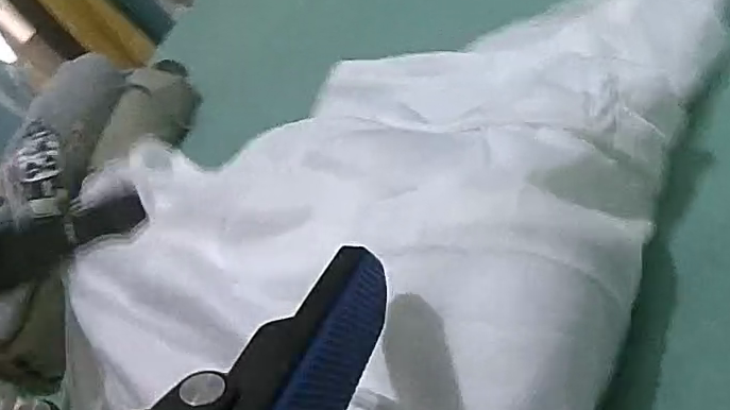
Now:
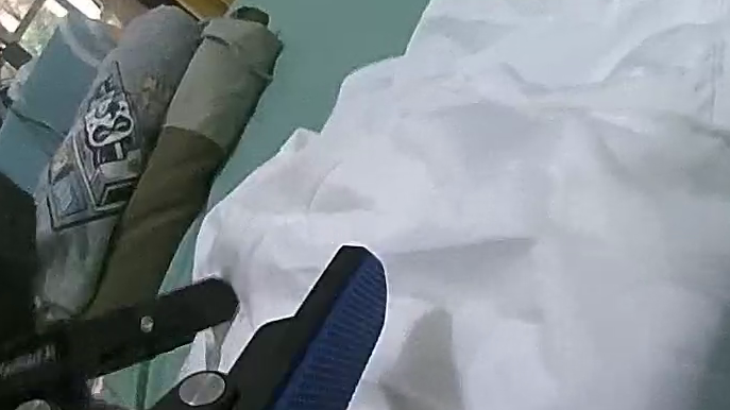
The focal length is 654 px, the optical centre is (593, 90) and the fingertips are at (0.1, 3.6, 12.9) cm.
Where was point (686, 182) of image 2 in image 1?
[562, 200]
